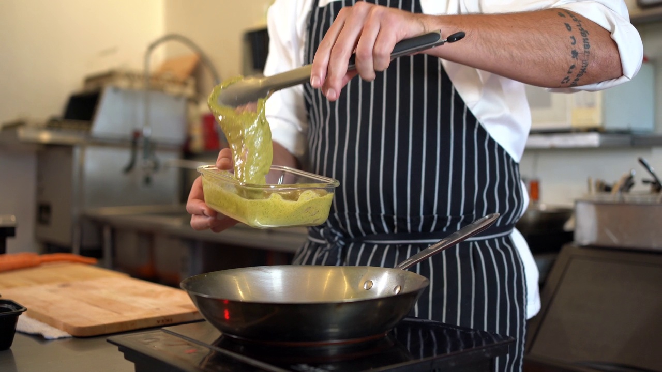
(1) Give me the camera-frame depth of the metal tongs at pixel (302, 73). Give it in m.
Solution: Approximately 1.144 m.
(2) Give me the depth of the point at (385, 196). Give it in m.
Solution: Approximately 1.392 m.
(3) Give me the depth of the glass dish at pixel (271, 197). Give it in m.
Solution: Approximately 1.125 m.
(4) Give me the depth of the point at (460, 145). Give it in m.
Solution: Approximately 1.372 m.
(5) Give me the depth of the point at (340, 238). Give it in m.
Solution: Approximately 1.447 m.
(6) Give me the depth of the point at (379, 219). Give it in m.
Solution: Approximately 1.401 m.
